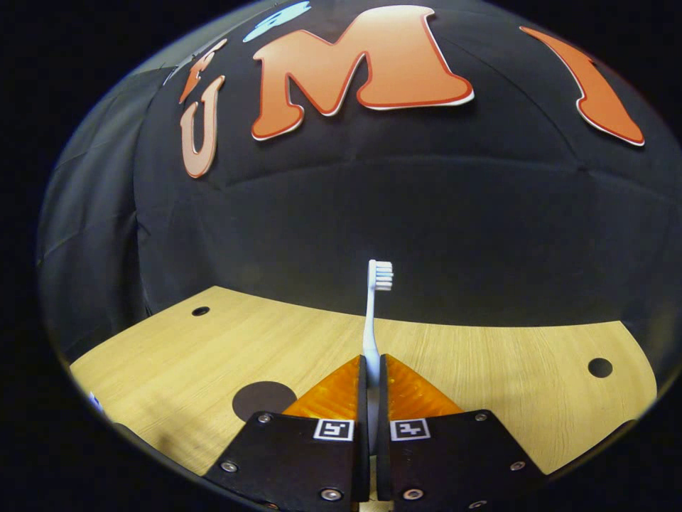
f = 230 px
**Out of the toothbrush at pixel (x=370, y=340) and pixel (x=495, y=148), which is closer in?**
The toothbrush at pixel (x=370, y=340).

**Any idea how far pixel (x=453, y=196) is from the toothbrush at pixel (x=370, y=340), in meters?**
0.217 m.

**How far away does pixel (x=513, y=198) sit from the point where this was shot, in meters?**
0.209 m.

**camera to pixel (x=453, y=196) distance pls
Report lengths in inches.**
9.8 in.

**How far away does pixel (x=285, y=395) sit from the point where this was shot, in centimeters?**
23.8 cm.

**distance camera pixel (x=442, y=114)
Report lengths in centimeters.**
20.3 cm.

